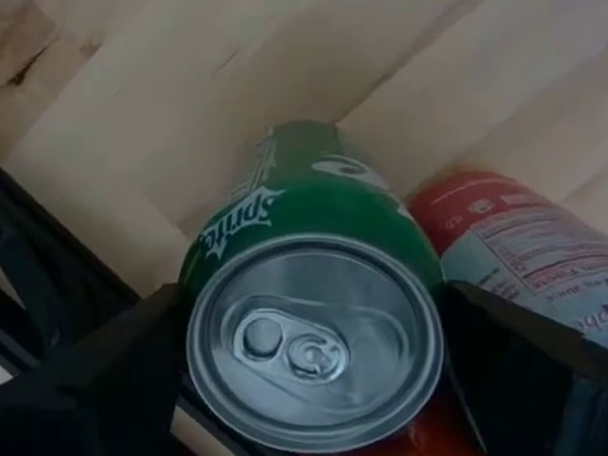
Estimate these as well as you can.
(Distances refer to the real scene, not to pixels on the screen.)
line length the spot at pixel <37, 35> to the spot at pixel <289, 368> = 18 cm.
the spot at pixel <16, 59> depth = 18 cm.
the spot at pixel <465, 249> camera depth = 15 cm.
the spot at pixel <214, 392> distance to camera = 10 cm.
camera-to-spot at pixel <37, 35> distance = 18 cm.
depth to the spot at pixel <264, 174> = 12 cm.
